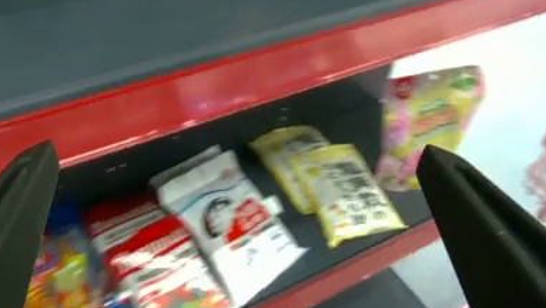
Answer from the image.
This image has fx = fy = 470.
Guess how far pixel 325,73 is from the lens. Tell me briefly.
About 0.389 m.
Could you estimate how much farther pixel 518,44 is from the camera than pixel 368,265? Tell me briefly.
Just about 1.657 m.
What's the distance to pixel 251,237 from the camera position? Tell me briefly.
The depth is 0.687 m.
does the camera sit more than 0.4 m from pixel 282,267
Yep
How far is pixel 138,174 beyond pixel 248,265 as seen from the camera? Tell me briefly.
Just about 0.107 m.
